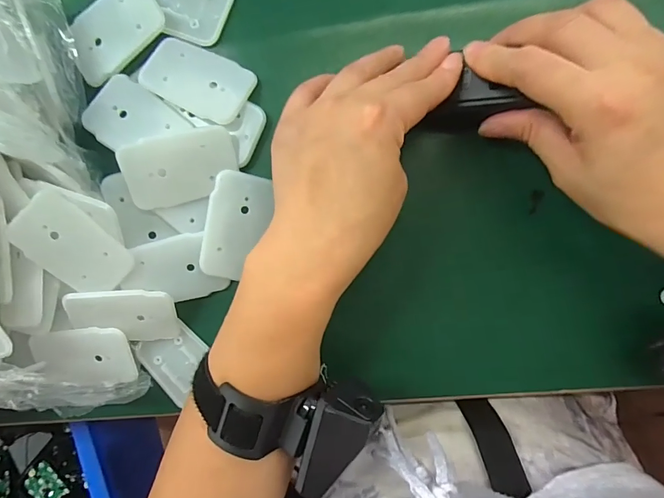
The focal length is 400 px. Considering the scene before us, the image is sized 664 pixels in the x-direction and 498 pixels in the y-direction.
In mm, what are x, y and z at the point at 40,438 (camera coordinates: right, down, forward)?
(-348, 226, 454)

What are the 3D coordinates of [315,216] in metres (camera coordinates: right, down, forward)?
(-0.009, -0.016, 0.190)

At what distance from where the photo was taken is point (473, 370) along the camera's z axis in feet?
0.945

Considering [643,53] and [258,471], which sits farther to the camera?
[258,471]

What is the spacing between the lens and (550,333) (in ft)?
0.943

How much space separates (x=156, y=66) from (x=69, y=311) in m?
0.165

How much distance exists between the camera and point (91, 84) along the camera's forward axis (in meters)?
0.252

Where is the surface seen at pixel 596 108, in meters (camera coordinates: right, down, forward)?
(0.111, -0.059, 0.181)

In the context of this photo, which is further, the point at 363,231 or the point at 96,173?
the point at 96,173

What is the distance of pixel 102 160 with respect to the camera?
25.2cm

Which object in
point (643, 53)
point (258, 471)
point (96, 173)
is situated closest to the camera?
point (643, 53)

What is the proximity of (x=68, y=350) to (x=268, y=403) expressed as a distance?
0.151 m

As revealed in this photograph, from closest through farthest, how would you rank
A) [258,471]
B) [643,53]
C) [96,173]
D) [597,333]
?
1. [643,53]
2. [258,471]
3. [96,173]
4. [597,333]

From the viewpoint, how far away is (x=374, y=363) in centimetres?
28.0

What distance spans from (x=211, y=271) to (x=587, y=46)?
230 mm

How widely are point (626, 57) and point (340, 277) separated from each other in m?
0.157

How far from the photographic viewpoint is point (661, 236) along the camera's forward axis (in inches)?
7.70

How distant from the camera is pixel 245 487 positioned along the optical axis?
0.217 metres

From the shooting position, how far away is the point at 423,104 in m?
0.206

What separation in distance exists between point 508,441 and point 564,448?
0.045 m

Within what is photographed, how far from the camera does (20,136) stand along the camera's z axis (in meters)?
0.198

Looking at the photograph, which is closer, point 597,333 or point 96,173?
point 96,173

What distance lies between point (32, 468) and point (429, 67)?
0.579 m
